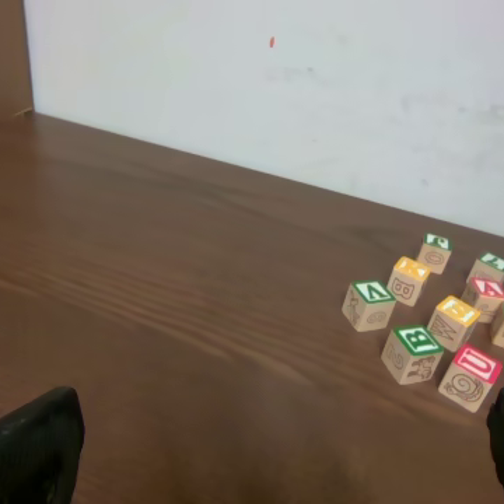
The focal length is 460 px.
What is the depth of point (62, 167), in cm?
54.5
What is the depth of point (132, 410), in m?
0.280
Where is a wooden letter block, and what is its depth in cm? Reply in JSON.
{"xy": [472, 373], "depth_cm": 31.8}
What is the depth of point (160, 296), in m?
0.376
